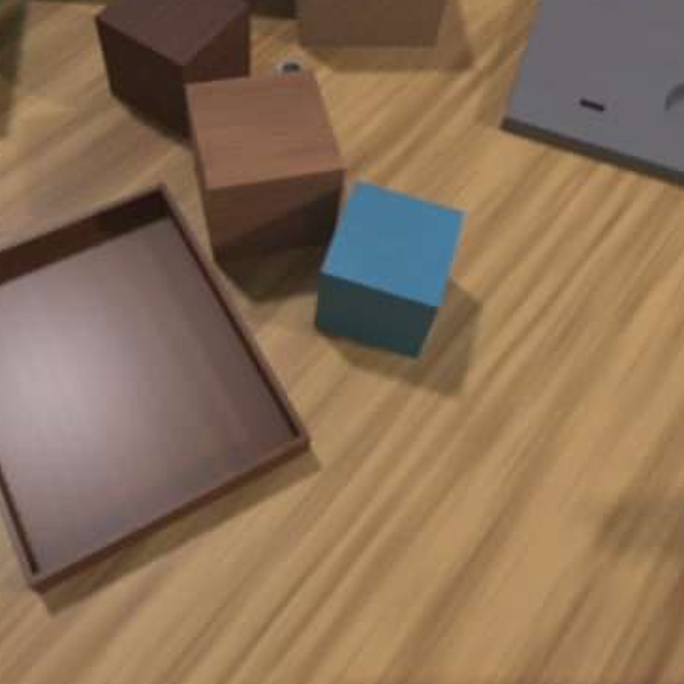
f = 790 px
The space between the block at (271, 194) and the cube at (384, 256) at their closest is 0.4 centimeters.
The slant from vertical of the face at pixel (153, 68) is 0°.
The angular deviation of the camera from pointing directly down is 26°.
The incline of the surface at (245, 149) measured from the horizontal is 0°.
